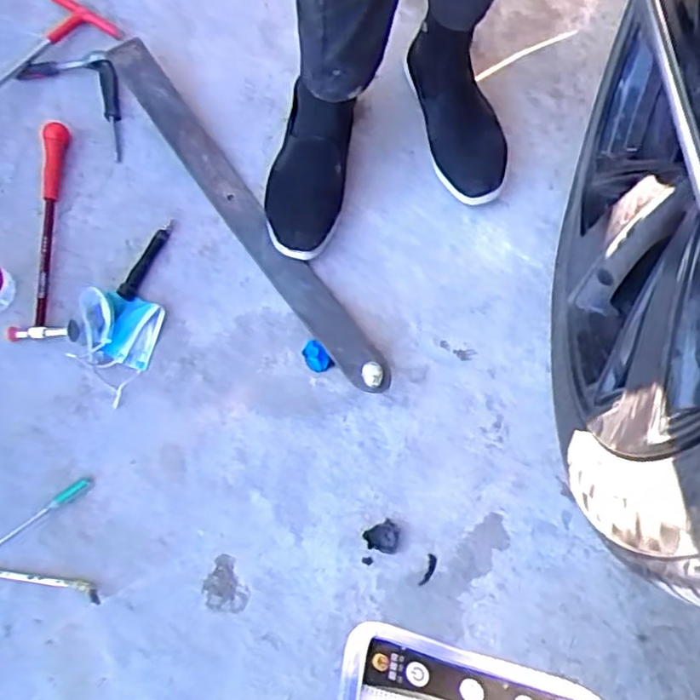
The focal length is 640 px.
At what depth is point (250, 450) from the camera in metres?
0.751

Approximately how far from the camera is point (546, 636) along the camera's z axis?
0.696m

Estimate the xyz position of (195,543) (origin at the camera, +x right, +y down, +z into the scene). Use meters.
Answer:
(-0.177, 0.221, 0.732)

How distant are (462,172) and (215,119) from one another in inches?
13.08

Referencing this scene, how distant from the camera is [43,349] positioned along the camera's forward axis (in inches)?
30.78

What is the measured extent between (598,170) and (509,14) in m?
0.324

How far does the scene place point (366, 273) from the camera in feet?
2.650

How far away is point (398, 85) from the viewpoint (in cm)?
86.1

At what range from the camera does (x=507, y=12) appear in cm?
89.9

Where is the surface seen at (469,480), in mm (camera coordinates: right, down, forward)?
(137, 150, 735)

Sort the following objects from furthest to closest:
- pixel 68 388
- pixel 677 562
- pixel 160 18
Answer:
1. pixel 160 18
2. pixel 68 388
3. pixel 677 562

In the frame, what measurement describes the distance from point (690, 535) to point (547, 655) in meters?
0.407

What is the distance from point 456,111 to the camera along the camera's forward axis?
2.606 ft

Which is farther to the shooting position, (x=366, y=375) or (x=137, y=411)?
(x=137, y=411)

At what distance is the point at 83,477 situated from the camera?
74.7cm

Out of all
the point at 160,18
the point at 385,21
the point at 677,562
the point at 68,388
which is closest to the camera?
the point at 677,562

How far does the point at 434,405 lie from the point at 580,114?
44.8 centimetres

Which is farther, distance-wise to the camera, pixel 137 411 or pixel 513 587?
pixel 137 411

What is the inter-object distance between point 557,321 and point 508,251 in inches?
5.35

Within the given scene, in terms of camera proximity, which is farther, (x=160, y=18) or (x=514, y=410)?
(x=160, y=18)

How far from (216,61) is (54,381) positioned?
47.8 cm

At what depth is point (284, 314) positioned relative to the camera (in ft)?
2.574

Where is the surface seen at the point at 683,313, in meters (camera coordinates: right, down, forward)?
(0.226, -0.025, 0.435)
